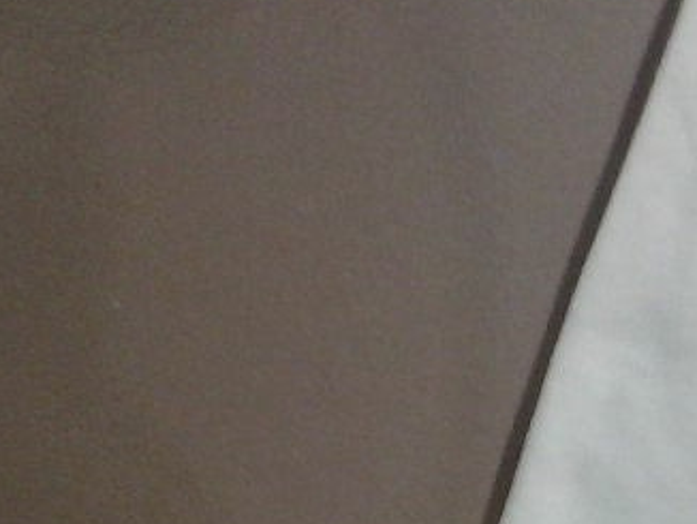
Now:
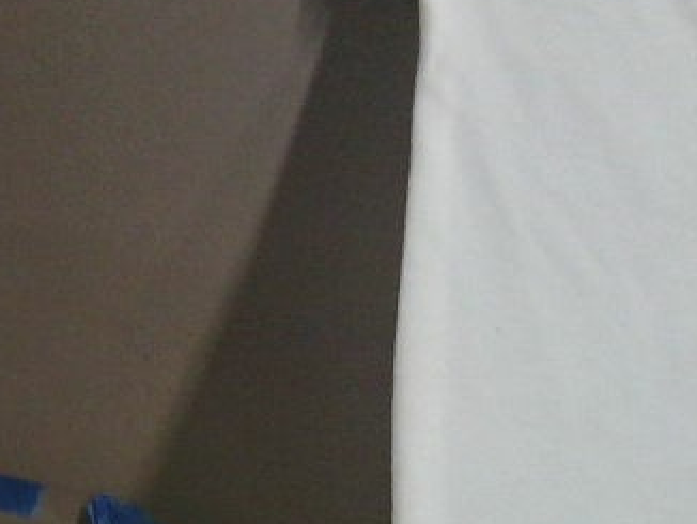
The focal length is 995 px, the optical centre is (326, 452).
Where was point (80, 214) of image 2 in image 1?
out of view
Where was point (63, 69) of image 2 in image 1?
out of view
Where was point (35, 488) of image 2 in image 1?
out of view
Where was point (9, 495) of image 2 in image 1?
out of view
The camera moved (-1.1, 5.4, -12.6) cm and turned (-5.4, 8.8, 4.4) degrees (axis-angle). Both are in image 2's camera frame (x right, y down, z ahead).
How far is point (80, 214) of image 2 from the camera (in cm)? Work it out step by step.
Match in image 1: out of view, so can't triangulate
Depth ≈ 27.2 cm
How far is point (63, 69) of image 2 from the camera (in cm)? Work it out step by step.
Match in image 1: out of view, so can't triangulate
Depth ≈ 26.9 cm
